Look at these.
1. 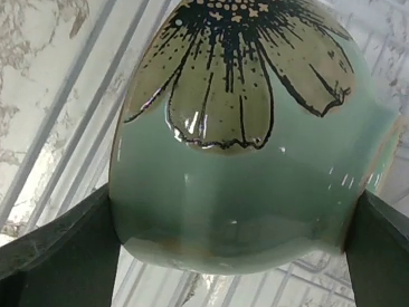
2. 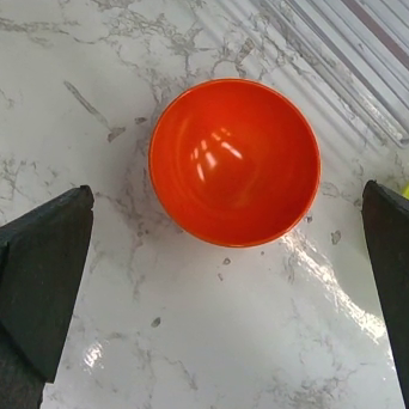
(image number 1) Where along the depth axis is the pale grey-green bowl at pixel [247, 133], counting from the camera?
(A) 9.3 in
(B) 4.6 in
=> (B)
